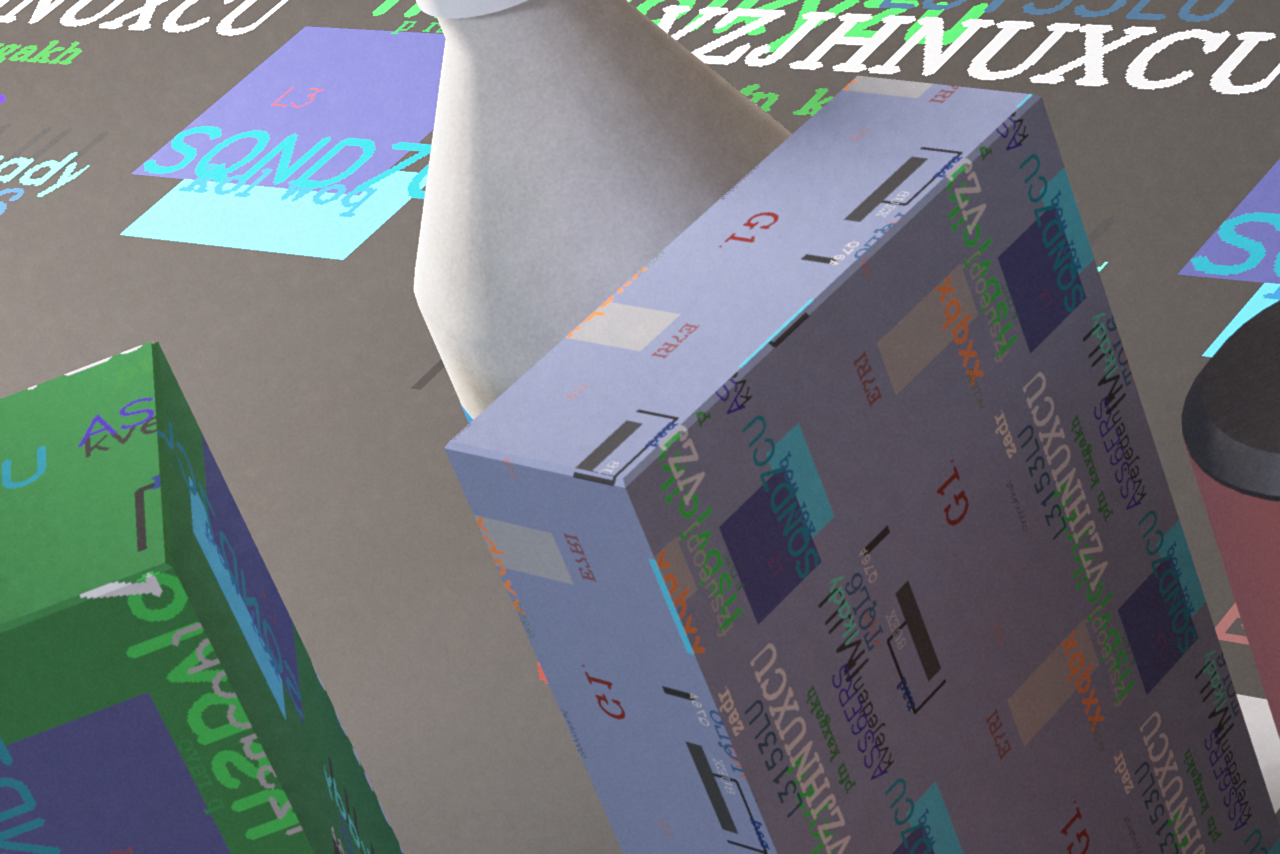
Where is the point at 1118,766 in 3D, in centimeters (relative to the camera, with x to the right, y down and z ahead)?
(7.4, 5.2, 59.4)

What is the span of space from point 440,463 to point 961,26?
0.19 m

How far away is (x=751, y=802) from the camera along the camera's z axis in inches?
21.08

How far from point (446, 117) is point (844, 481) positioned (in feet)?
0.35

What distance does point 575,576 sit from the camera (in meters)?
0.53

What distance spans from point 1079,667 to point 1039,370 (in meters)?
0.05

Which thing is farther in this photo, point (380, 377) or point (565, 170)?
point (380, 377)

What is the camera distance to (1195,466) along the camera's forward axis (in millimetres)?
533

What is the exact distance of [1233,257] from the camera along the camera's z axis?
2.698 ft

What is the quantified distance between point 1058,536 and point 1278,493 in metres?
0.06

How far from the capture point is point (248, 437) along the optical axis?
35.57 inches

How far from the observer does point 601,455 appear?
0.51m

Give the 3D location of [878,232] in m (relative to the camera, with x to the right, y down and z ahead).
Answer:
(0.033, -0.027, 0.538)

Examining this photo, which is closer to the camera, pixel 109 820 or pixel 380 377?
pixel 109 820

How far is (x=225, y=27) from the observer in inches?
43.70

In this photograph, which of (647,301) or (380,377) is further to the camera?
(380,377)

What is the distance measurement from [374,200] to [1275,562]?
0.49 meters

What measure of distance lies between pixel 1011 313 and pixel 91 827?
0.15 metres

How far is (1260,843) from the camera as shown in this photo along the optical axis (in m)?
0.62

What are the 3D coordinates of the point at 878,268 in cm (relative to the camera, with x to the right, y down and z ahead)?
(3.3, -2.2, 53.7)

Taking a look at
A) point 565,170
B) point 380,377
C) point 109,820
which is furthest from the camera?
point 380,377

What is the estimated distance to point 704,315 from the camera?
0.54m

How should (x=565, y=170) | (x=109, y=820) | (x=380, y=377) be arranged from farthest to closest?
(x=380, y=377) > (x=565, y=170) > (x=109, y=820)
